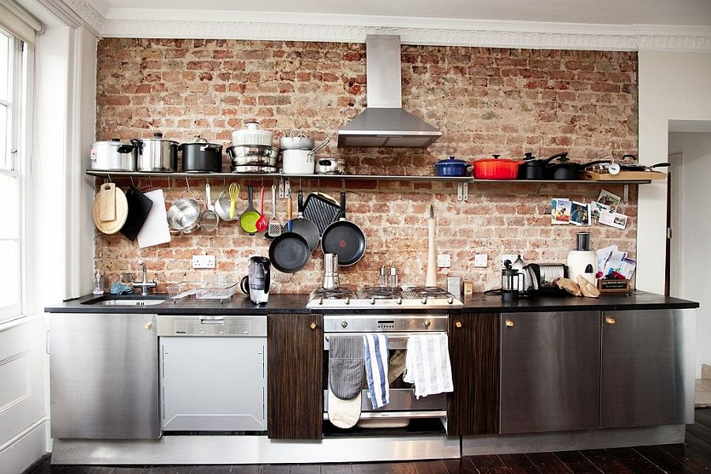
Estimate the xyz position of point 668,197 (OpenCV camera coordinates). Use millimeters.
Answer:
(3007, -383, 4617)

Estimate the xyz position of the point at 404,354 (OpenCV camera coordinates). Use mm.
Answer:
(300, 724, 2967)

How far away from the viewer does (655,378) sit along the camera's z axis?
10.1ft

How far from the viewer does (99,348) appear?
2855 millimetres

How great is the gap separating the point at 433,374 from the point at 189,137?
235cm

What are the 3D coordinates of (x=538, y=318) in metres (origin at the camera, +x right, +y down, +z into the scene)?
(1.14, 0.51, 2.99)

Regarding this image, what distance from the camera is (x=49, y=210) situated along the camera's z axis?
10.0ft

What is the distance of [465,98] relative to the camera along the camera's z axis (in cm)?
360

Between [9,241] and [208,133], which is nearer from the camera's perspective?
[9,241]

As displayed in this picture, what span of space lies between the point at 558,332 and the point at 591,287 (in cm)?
54

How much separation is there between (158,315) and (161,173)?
0.96 meters

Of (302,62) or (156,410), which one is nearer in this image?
(156,410)

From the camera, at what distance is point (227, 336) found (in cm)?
287

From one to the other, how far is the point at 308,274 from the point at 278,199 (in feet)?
1.93

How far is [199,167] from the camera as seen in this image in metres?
3.20

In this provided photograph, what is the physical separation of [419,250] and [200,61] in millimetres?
2107

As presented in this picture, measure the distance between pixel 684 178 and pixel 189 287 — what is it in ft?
14.8

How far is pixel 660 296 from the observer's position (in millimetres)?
3377

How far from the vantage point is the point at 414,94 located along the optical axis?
3.56m

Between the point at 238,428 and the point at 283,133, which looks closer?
the point at 238,428

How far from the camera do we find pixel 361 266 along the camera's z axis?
3.54m
